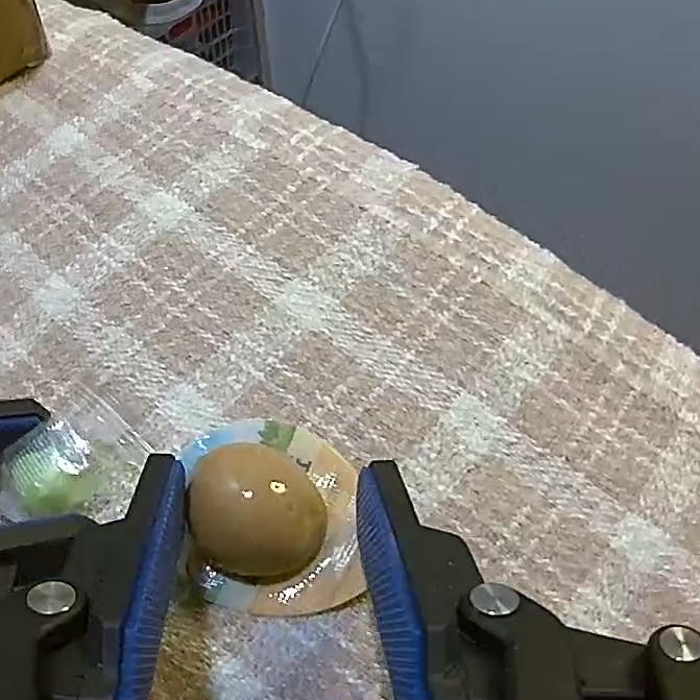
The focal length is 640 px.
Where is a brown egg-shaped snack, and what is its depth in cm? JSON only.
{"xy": [256, 510], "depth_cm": 11.8}
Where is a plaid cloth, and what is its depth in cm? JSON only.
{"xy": [134, 227], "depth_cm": 17.3}
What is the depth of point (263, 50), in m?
0.813
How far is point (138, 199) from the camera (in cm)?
17.9
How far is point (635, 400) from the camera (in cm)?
13.4
